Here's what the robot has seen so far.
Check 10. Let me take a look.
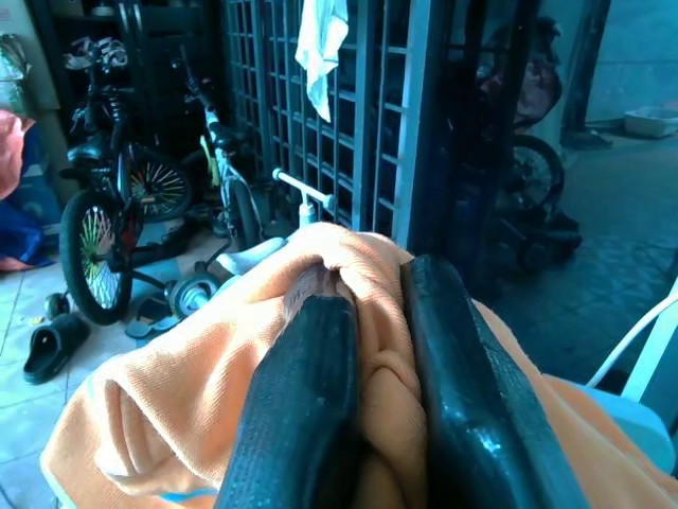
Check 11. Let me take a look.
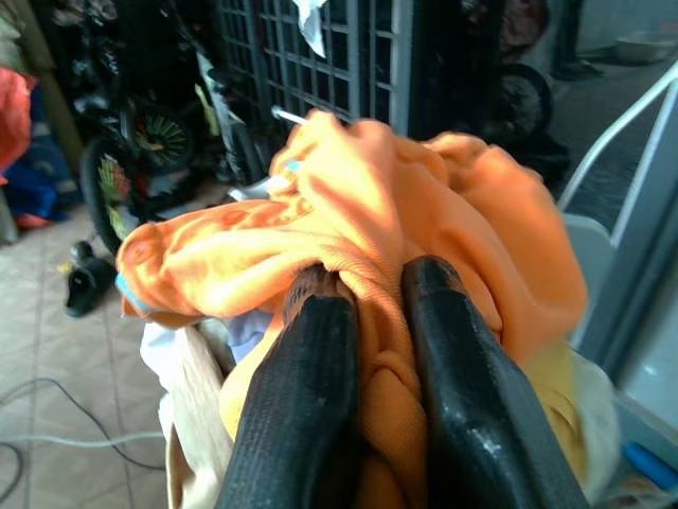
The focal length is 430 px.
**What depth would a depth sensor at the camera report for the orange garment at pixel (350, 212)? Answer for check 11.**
9.9 centimeters

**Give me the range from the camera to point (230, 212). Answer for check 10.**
149.3 centimeters

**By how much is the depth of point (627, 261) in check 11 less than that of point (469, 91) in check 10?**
31.5 centimeters

